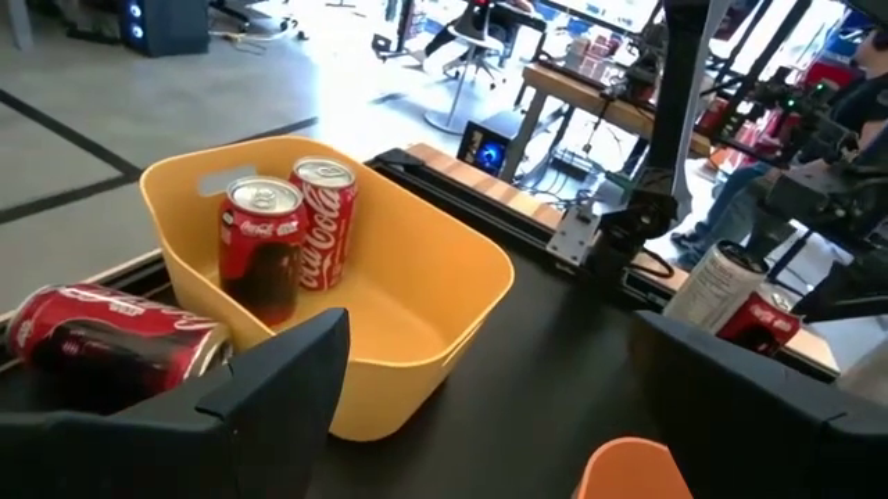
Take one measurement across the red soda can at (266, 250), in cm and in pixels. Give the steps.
Actual size ≈ 5.9 cm
Edges: (221, 248), (300, 253)
Apparent size = sqrt((300 - 221)^2 + (253 - 248)^2) = 79 px
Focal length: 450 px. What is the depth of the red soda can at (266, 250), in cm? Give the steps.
Distance from the camera = focal length * actual size / apparent size = 450 * 5.9 / 79 = 33.6 cm
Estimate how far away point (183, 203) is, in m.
0.38
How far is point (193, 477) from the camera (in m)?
0.05
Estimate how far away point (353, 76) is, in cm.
374.7
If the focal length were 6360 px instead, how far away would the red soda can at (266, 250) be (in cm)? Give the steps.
Distance from the camera = focal length * actual size / apparent size = 6360 * 5.9 / 79 = 475.0 cm
